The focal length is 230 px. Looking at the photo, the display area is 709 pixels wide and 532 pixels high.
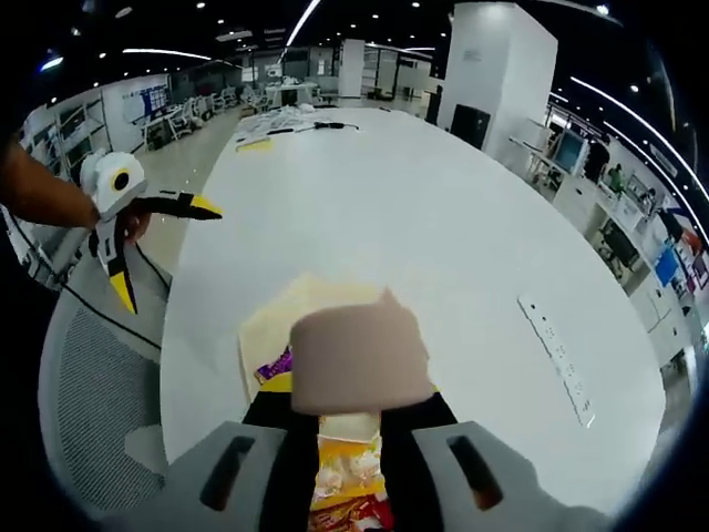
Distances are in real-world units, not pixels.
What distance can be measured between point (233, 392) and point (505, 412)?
13.62 inches

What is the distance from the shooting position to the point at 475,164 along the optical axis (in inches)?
30.80

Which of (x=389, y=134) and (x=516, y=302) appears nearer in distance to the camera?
(x=516, y=302)

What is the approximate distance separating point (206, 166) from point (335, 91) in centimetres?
428.1

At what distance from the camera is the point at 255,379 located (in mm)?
223

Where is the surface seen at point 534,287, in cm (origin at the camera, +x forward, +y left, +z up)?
(36.2, -36.3, -3.8)

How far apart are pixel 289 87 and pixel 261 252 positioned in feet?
18.179

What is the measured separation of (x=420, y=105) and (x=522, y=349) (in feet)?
21.493

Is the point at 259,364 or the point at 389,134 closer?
the point at 259,364

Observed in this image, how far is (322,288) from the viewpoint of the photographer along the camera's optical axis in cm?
31.7

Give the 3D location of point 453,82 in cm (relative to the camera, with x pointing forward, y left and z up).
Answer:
(209.9, -131.6, 241.5)

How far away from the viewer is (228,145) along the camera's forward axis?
0.796 metres

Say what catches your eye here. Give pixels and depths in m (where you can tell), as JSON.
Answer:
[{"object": "tray", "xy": [266, 321], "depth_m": 0.275}, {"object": "purple packet", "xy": [275, 364], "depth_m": 0.234}, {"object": "chair", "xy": [94, 377]}, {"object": "power strip", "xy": [559, 355]}]

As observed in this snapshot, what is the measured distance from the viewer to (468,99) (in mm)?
2037

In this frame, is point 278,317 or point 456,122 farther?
point 456,122

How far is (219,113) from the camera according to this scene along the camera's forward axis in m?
4.996

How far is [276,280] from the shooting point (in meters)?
0.343

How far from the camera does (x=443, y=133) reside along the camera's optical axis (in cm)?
109.1
